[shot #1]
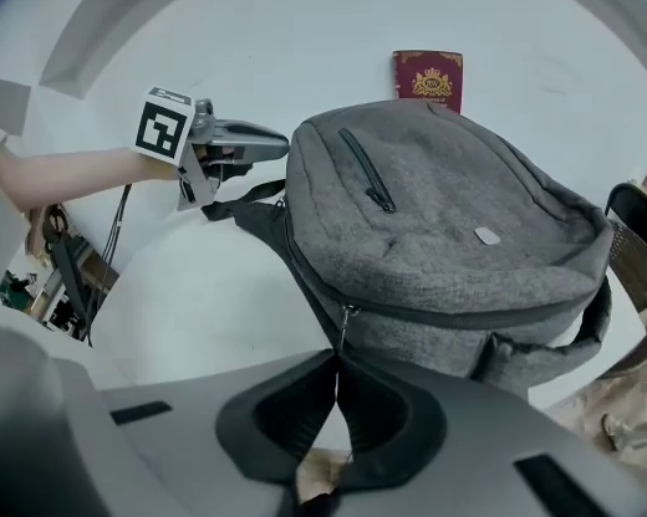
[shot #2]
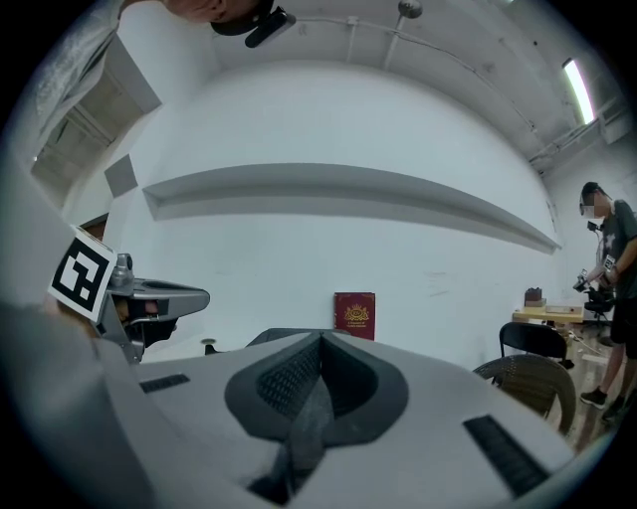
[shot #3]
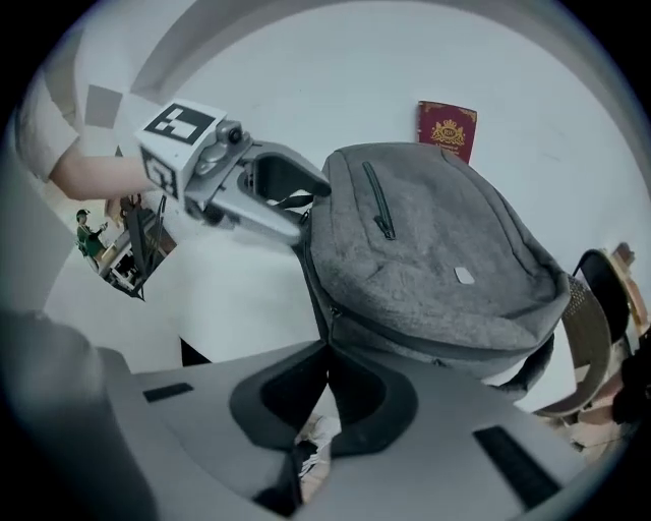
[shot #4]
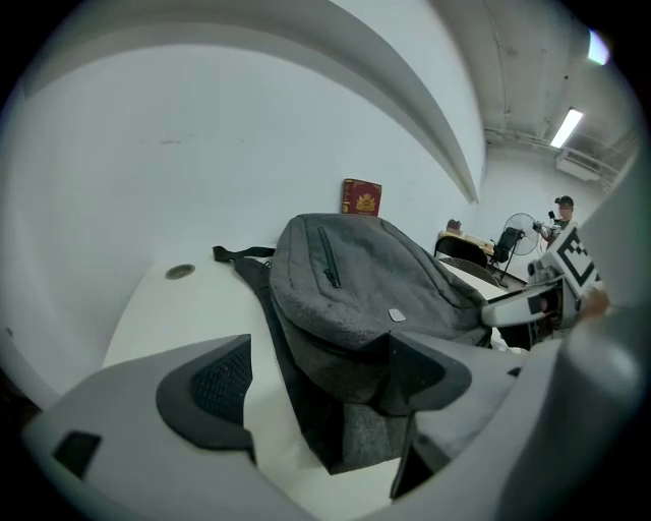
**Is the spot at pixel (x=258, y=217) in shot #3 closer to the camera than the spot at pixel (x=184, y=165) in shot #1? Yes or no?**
Yes.

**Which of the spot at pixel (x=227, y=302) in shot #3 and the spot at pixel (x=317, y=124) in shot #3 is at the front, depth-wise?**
spot at pixel (x=227, y=302) in shot #3

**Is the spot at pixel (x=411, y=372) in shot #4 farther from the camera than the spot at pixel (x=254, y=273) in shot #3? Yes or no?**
No.

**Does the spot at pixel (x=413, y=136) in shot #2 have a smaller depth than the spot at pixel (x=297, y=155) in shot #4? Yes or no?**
No.

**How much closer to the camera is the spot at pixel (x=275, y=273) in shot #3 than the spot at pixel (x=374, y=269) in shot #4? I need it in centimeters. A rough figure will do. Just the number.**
3

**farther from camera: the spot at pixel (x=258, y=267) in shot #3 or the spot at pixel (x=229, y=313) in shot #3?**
spot at pixel (x=258, y=267) in shot #3

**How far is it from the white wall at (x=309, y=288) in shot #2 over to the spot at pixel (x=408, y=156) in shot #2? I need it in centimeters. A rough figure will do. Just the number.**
79

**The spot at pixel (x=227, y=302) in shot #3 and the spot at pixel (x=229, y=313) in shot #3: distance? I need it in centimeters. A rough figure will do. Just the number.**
2

